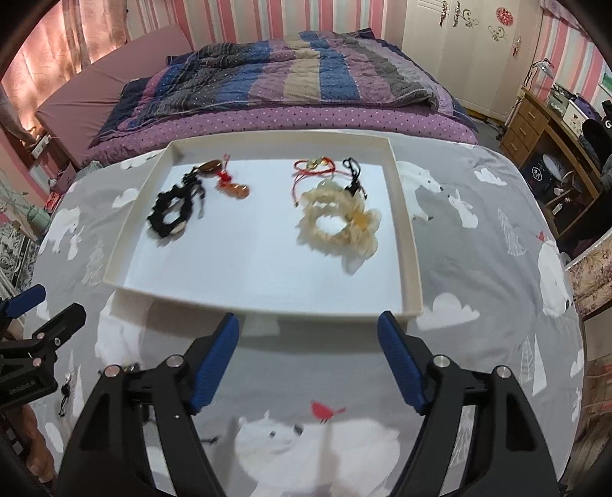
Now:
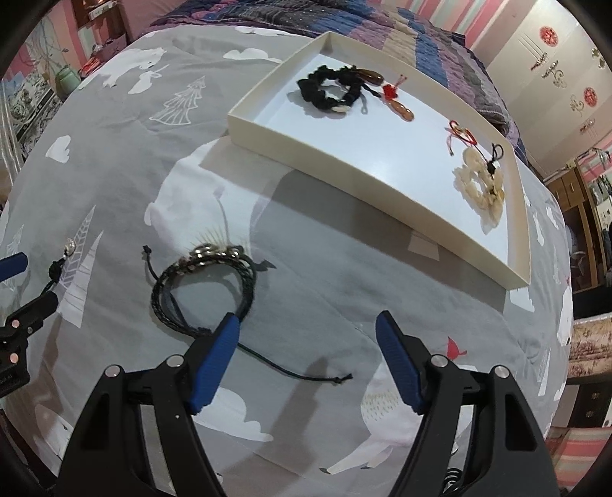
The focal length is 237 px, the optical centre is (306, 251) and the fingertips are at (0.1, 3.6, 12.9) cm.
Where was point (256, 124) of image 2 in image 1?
[119, 285]
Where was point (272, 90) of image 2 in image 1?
[134, 235]
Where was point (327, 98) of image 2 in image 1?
[165, 225]
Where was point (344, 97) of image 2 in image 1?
[180, 213]
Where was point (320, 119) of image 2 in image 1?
[166, 246]
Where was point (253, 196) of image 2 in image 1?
[137, 328]
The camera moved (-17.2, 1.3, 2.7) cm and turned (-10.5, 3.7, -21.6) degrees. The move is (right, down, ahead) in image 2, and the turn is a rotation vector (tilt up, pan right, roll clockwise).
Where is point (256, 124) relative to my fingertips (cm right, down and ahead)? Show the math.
Same point in image 1: (119, 285)
Lens distortion: too large to triangulate
Depth ≈ 14.3 cm
Right of the camera ≈ -3.5 cm
Down from the camera ≈ -8.7 cm
Offset = (right, down, depth) - fingertips = (-3.5, -8.7, 14.3) - (0.1, 3.6, 12.9) = (-3.6, -12.3, 1.4) cm
If I closed now, would that point be between the fingertips? no
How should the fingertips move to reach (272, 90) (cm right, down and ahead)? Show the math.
Same point in image 1: (134, 235)
Lens distortion: too large to triangulate
Depth ≈ 18.6 cm
Right of the camera ≈ -3.3 cm
Down from the camera ≈ -15.3 cm
Offset = (right, down, depth) - fingertips = (-3.3, -15.3, 18.6) - (0.1, 3.6, 12.9) = (-3.4, -18.9, 5.7) cm
If I closed now, would that point be between the fingertips? no
